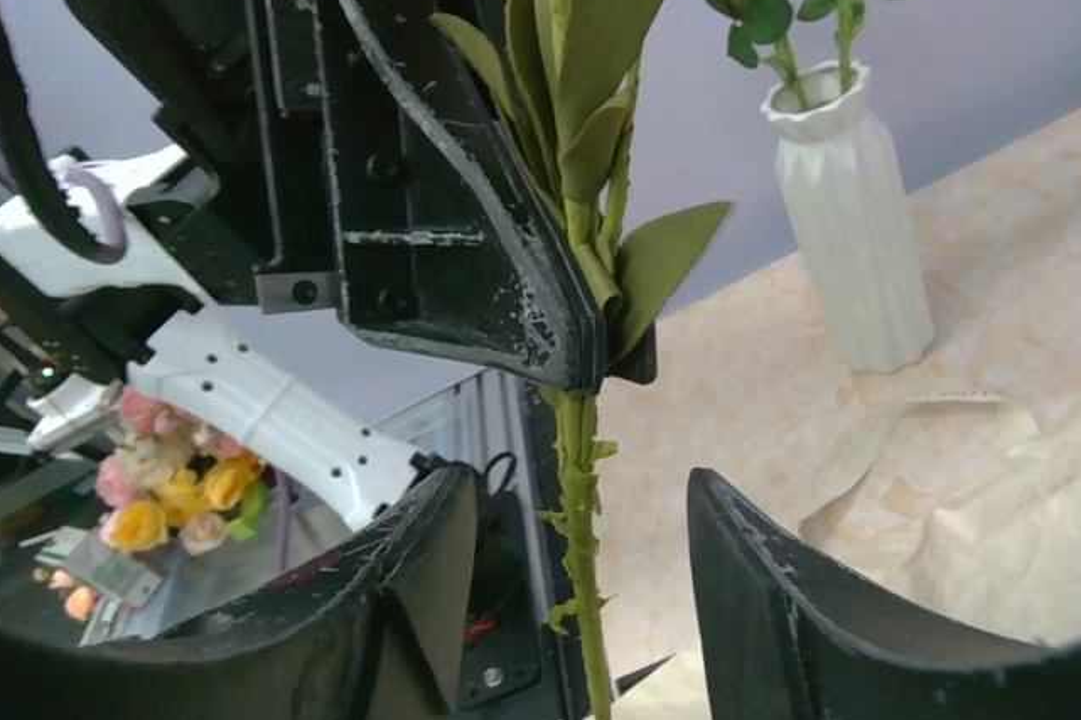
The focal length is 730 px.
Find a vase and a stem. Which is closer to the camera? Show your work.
Vase: pixel (840, 179), depth: about 48.2 cm
Stem: pixel (577, 444), depth: about 13.4 cm
Depths: 13.4 < 48.2
Closer: stem
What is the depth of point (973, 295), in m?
0.61
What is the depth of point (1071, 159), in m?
0.67
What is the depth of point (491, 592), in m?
0.59
